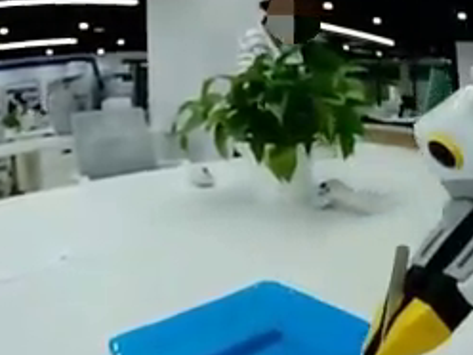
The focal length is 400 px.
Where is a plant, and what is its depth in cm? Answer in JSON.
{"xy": [298, 98], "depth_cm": 69.0}
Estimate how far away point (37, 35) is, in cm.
425.9
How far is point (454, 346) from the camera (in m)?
0.332
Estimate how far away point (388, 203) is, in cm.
81.9
